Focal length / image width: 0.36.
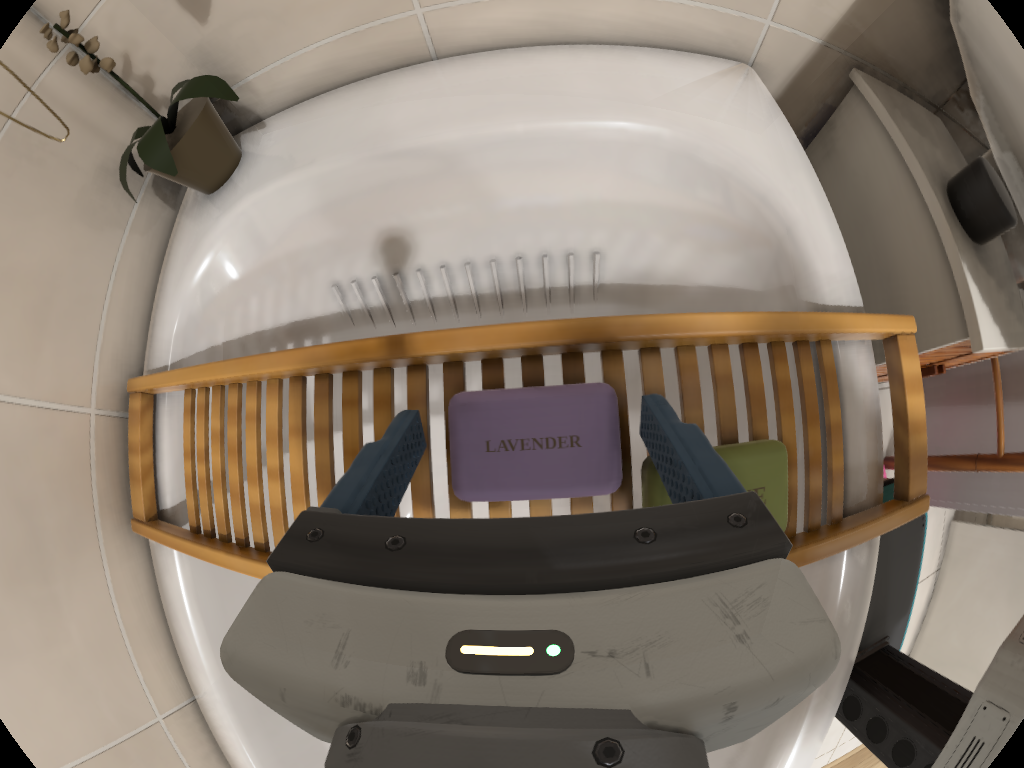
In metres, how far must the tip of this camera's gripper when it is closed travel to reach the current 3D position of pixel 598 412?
0.031

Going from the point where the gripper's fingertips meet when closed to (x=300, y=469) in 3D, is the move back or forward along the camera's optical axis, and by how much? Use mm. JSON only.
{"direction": "forward", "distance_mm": 40}

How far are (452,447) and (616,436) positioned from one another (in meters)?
0.076

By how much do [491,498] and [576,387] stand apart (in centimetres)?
6.5

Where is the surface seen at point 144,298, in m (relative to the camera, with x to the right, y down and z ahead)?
(-0.394, -0.092, 0.247)

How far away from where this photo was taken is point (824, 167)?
0.290m

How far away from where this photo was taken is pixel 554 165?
260mm

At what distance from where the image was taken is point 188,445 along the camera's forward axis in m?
0.217

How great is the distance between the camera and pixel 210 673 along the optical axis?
20.3cm

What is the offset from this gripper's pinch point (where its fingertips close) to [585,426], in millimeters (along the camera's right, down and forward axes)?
(25, 2, 0)

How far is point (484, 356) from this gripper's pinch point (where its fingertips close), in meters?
0.051

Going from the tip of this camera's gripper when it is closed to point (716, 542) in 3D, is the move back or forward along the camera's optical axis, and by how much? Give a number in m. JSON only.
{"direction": "back", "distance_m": 0.104}

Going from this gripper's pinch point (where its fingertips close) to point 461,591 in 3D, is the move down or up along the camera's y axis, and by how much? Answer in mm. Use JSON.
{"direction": "down", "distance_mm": 20}

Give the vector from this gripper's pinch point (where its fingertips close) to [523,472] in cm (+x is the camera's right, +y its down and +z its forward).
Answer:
(-0.3, 2.3, 0.0)

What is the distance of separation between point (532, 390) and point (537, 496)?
4.9 cm

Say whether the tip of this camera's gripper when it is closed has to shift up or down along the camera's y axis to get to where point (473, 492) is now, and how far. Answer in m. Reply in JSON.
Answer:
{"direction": "down", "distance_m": 0.033}

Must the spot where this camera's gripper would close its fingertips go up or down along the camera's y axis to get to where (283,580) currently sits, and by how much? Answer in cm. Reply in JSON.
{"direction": "down", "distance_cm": 2.2}

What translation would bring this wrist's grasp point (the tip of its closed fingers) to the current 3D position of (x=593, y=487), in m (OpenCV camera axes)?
(0.029, 0.030, -0.003)

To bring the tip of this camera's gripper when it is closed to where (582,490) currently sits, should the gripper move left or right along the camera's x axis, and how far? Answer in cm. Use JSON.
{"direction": "right", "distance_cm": 2.4}

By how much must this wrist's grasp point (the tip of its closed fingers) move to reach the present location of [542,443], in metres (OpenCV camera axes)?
(0.006, 0.010, 0.001)
